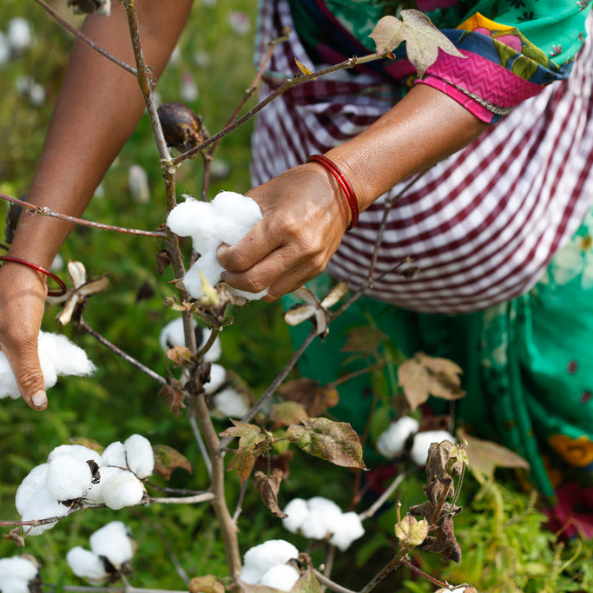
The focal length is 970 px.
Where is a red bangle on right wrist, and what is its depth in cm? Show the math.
Location: (342, 184)
Endpoints: (321, 154), (358, 220)
Size in pixels = sqrt((358 - 321)^2 + (220 - 154)^2) = 76 px
Actual size: about 6.1 cm
Distance from the camera = focal length * actual size / size in pixels = 970 * 6.1 / 76 = 77.9 cm
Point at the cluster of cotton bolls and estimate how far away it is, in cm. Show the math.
Location: (85, 479)
Endpoints: (16, 504), (154, 456)
Size in pixels = sqrt((154 - 16)^2 + (504 - 456)^2) = 146 px
Actual size: about 13.1 cm
Distance from the camera = focal length * actual size / size in pixels = 970 * 13.1 / 146 = 87.0 cm
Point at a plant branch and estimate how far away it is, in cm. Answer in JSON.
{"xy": [23, 204], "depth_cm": 78.5}
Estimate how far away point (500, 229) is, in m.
1.030
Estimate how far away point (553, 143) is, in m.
1.089
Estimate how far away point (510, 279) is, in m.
1.074
